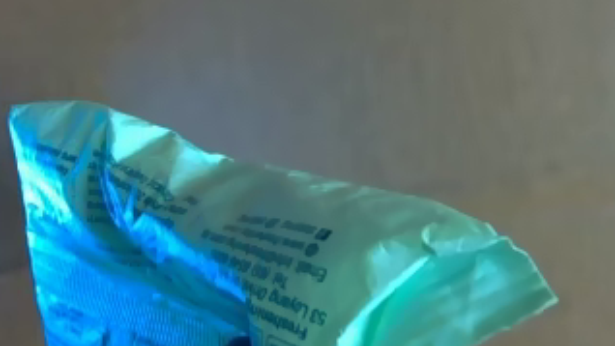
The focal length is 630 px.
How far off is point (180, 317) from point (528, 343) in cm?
17.1

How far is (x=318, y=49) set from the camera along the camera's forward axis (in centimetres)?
22.5

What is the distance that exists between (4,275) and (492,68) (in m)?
0.205

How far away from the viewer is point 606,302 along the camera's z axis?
0.737 ft

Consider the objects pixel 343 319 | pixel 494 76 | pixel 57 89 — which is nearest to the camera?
pixel 343 319

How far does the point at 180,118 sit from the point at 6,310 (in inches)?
4.23

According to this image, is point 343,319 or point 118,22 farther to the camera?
point 118,22

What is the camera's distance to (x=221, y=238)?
0.287 feet

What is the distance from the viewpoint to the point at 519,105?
21.7 centimetres

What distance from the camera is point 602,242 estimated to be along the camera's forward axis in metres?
0.221

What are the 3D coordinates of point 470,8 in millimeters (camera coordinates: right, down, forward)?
(57, -57, 214)

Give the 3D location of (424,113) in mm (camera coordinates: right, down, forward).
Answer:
(42, -22, 223)

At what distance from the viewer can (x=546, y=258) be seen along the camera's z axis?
225 millimetres

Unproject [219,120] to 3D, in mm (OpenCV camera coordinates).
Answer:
(-33, -20, 236)

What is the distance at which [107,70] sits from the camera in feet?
0.786

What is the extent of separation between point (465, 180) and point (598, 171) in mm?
46

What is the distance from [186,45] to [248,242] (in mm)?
163

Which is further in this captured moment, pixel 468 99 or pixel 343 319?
pixel 468 99

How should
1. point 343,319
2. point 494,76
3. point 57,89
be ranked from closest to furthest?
point 343,319 < point 494,76 < point 57,89

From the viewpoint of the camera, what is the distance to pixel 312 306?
0.248 ft

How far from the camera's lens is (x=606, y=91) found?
0.694ft

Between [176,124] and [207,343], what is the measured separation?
151 millimetres

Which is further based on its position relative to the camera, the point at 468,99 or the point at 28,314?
the point at 28,314
